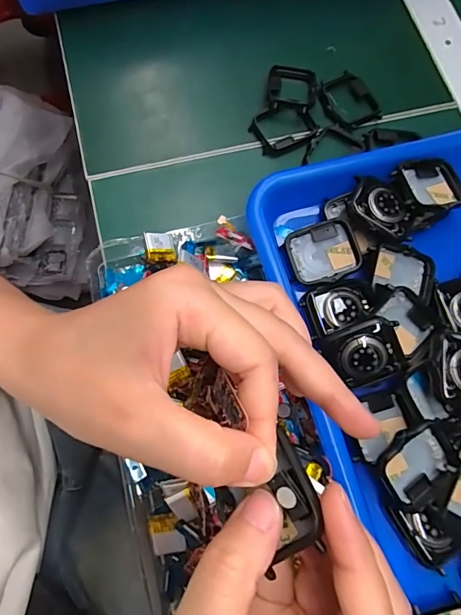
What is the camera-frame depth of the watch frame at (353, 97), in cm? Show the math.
Edges: (334, 78), (359, 129)
True size across the view: about 4.3 cm
Size in pixels = sqrt((359 - 334)^2 + (129 - 78)^2) = 57 px
Focal length: about 430 px
Distance = focal length * true size / size in pixels = 430 * 4.3 / 57 = 32.4 cm
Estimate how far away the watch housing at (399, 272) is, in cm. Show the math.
Edges: (374, 261), (434, 281)
True size across the view: about 3.9 cm
Size in pixels = sqrt((434 - 374)^2 + (281 - 261)^2) = 63 px
Distance = focal length * true size / size in pixels = 430 * 3.9 / 63 = 26.6 cm
